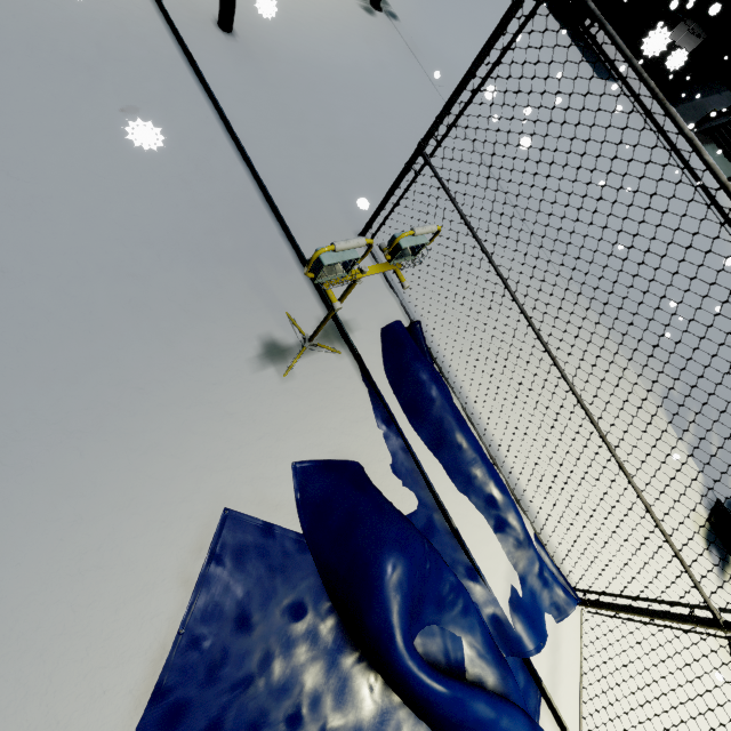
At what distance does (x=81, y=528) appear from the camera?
8.77 feet

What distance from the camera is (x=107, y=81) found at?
4.22 metres

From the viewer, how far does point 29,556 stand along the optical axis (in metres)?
2.50

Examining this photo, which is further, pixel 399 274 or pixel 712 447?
pixel 712 447

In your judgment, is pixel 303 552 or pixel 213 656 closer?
pixel 213 656

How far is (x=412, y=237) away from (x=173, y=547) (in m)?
3.09

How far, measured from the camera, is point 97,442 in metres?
2.91

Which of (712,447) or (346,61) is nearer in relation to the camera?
(346,61)

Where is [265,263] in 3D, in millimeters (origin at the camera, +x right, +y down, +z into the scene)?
(-1169, -1195, 4273)

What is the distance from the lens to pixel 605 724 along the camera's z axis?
355cm

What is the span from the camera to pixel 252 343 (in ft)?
12.6

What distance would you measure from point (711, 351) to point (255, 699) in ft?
41.7

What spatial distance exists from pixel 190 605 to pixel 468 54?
43.3 ft

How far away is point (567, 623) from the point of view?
4.12m

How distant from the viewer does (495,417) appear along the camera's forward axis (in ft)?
15.8

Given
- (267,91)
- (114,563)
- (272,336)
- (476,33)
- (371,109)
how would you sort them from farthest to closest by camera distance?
1. (476,33)
2. (371,109)
3. (267,91)
4. (272,336)
5. (114,563)

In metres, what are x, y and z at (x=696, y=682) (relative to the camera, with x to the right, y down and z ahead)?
(4.25, 4.08, 4.70)

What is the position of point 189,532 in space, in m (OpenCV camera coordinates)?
(-1.43, 1.35, 2.96)

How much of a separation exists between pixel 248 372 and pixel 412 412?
1849mm

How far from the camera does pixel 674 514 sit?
5848mm

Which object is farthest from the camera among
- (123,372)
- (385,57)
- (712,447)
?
(712,447)

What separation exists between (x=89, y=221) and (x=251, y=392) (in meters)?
2.27

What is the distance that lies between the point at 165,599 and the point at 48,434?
1.53 meters
